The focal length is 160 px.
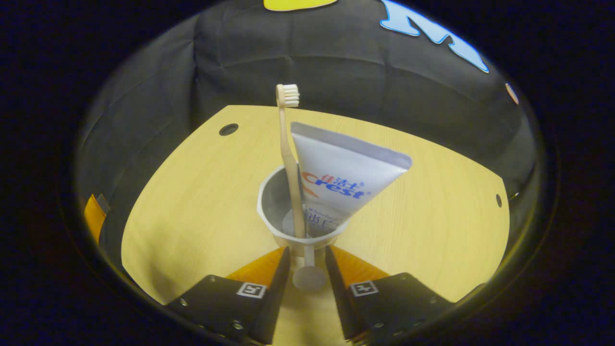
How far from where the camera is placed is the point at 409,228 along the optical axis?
0.202 metres

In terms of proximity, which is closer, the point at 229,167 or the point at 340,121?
the point at 229,167

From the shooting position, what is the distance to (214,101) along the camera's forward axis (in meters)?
0.585

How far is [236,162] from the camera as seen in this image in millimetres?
278

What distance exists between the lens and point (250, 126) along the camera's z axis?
1.158 feet

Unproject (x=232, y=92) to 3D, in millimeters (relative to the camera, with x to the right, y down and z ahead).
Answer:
(-334, -426, 523)

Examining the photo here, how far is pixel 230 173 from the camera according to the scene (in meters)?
0.262

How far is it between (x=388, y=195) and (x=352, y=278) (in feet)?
0.649

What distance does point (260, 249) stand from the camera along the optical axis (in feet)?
0.607

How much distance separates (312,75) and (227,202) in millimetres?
482

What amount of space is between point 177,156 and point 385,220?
488 millimetres

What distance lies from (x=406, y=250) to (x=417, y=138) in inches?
13.69

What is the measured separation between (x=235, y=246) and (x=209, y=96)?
0.799m

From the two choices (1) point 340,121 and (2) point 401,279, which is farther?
(1) point 340,121

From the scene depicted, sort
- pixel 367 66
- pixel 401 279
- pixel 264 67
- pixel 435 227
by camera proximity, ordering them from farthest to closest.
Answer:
pixel 264 67 → pixel 367 66 → pixel 435 227 → pixel 401 279

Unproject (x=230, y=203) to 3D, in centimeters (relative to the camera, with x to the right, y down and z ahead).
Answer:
(-12.7, 4.9, 22.6)

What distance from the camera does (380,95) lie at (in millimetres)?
379

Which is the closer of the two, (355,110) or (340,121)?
(340,121)

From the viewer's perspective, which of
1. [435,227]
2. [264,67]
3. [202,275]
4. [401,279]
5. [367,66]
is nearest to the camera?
[401,279]

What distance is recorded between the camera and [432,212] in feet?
0.707

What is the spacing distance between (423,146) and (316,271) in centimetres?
41.9

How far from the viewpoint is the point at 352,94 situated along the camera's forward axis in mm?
418

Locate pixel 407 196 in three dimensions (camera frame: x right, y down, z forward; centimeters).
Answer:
(18.1, 4.1, 23.8)
